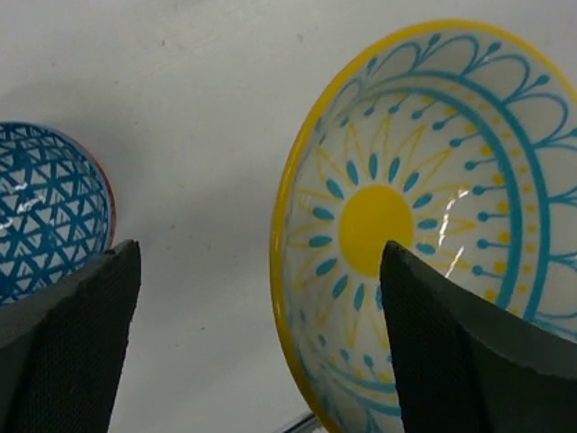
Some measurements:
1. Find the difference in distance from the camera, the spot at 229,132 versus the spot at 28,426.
around 308 mm
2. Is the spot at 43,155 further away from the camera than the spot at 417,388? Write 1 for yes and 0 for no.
1
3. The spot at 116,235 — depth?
around 396 mm
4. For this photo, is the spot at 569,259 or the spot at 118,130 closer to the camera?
the spot at 569,259
